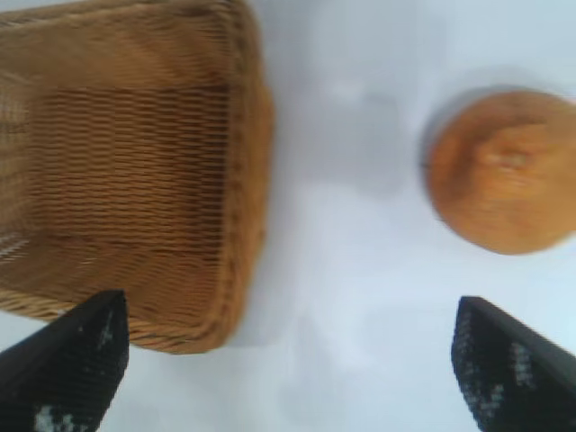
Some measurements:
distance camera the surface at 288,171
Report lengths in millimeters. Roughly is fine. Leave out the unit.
318
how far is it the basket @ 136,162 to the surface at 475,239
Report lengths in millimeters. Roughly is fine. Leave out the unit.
246
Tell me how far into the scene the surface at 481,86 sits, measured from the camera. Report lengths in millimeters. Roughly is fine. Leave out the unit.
270
